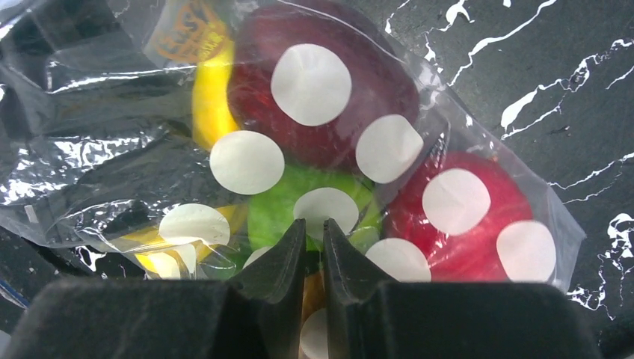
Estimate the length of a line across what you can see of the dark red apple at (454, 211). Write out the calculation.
Real size: about 5.4 cm
Edge pixels: (415, 173), (499, 255)
Apparent size = sqrt((499 - 415)^2 + (255 - 173)^2) = 117 px
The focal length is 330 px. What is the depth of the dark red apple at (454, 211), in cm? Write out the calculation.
Depth = focal length * real size / apparent size = 330 * 5.4 / 117 = 15.2 cm
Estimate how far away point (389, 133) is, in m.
0.146
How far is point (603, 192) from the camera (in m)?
0.201
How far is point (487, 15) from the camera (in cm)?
18.7
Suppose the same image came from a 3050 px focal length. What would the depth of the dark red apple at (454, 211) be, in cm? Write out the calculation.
Depth = focal length * real size / apparent size = 3050 * 5.4 / 117 = 140.8 cm
